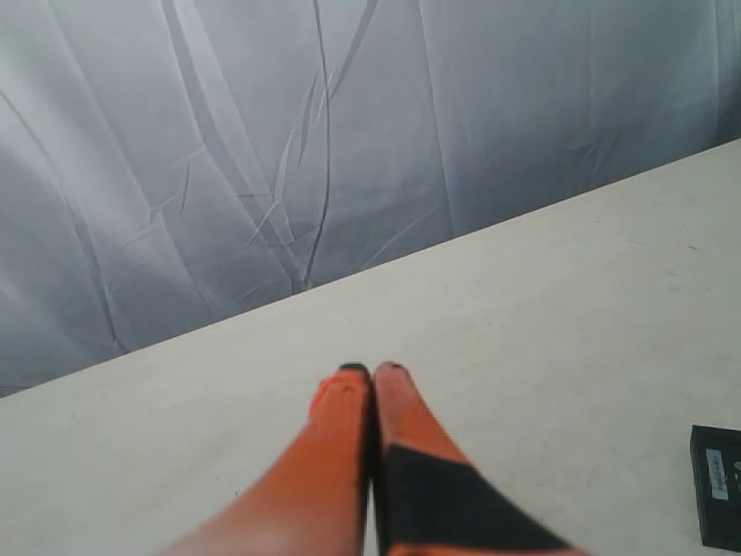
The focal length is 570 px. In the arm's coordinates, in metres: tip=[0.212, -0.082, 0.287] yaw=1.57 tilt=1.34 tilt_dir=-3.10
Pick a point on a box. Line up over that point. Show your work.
Box: pixel (719, 488)
Going straight down, the gripper lands: below the image
Error right in the image: about 0.190 m
Error up in the image: about 0.151 m
Image right, in the arm's axes = (cos(yaw), sin(yaw)) = (cos(1.57), sin(1.57)) = (0.001, 1.000)
Image up, in the arm's axes = (-sin(yaw), cos(yaw)) = (-1.000, 0.001)
Move = error right * image right + error up * image up = 0.190 * (0.001, 1.000) + 0.151 * (-1.000, 0.001) = (-0.151, 0.190) m
Target = tip + move = (0.212, -0.082) + (-0.151, 0.190) = (0.061, 0.108) m
Distance to move = sqrt((-0.151)^2 + 0.190^2) = 0.243 m
Lined up already (within 0.02 m)? 0.243 >= 0.02, so no
